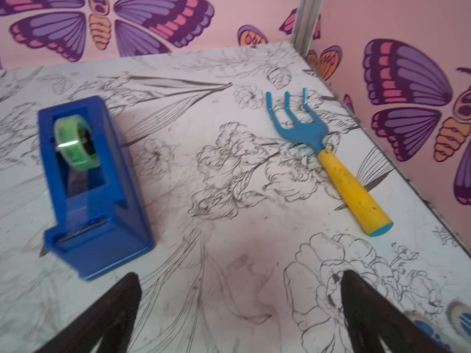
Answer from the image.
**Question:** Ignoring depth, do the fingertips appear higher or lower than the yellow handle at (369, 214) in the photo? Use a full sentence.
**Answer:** The fingertips are lower in the photo.

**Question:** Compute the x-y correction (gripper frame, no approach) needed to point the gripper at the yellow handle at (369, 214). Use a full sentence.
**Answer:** The in-plane displacement from the gripper axis to the yellow handle at (369, 214) amounts to 12.6 centimeters to the right and 3.9 centimeters down.

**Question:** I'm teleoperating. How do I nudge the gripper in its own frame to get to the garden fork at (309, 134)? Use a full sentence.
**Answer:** The hand-frame displacement from the fingertips to the garden fork is 9.2 centimeters to the right, 0.3 centimeters up and 20.3 centimeters forward.

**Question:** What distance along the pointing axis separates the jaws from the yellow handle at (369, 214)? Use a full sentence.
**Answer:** The forward distance from the fingertips along the gripper's pointing direction to the yellow handle is 9.8 centimeters.

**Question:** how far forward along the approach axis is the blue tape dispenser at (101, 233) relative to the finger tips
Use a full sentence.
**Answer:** The gripper's remaining advance to be level with the blue tape dispenser is 4.9 centimeters.

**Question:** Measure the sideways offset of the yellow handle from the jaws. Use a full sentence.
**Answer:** Seen from the wrist camera, the yellow handle is offset from the fingertips by 12.6 centimeters to the right.

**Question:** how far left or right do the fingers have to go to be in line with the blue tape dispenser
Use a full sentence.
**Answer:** The lateral offset of the blue tape dispenser from the gripper fingertips is 10.1 centimeters to the left.

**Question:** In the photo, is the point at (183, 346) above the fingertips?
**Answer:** No.

